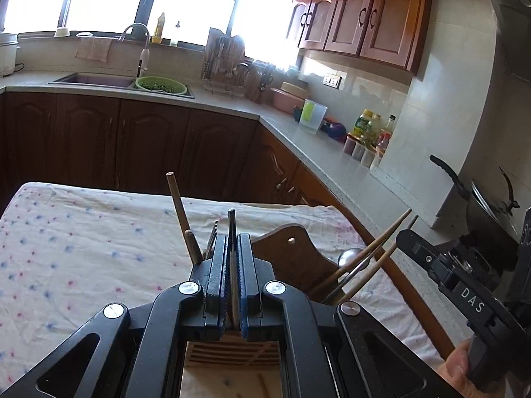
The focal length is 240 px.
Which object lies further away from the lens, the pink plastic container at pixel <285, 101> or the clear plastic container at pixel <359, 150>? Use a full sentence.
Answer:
Depth comparison of the pink plastic container at pixel <285, 101> and the clear plastic container at pixel <359, 150>: the farther is the pink plastic container.
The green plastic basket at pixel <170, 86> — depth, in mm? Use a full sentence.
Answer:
Relative to the camera, the green plastic basket at pixel <170, 86> sits at a depth of 1282 mm.
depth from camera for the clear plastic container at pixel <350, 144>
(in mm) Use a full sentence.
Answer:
The clear plastic container at pixel <350, 144> is at a depth of 1033 mm.
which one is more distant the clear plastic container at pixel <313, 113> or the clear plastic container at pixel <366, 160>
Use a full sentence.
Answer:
Of the clear plastic container at pixel <313, 113> and the clear plastic container at pixel <366, 160>, the camera is farther from the clear plastic container at pixel <313, 113>.
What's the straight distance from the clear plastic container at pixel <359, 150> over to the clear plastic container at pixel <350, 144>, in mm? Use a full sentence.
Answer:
As the crow flies, the clear plastic container at pixel <359, 150> to the clear plastic container at pixel <350, 144> is 59 mm.
